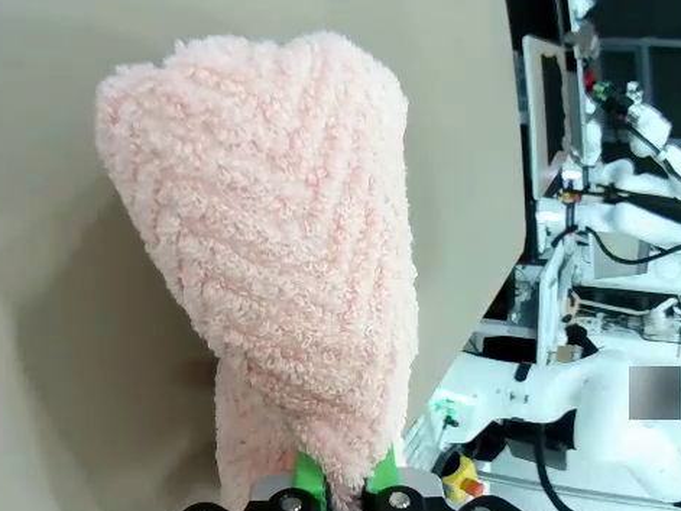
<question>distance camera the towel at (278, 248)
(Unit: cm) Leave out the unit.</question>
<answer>10.8</answer>
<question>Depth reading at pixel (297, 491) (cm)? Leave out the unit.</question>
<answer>10.8</answer>
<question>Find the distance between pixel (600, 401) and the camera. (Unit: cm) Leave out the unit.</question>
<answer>83.9</answer>
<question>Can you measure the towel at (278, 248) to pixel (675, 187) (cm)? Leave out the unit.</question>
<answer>208.4</answer>
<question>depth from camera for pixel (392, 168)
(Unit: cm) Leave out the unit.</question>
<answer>12.4</answer>
